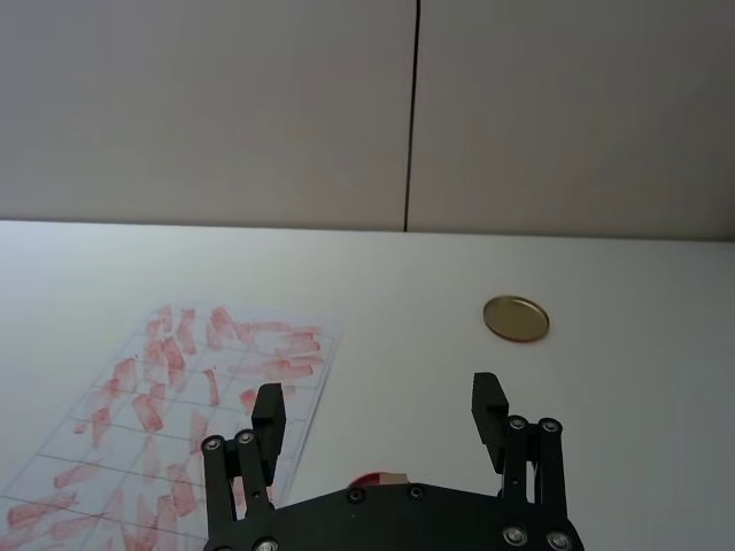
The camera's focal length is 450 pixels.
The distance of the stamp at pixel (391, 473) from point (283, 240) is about 326 mm.
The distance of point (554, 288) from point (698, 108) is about 244 mm.
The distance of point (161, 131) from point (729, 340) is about 643 mm.
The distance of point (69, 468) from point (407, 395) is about 262 mm.
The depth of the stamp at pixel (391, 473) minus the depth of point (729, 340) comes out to -106 mm.
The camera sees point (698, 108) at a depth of 478 mm.
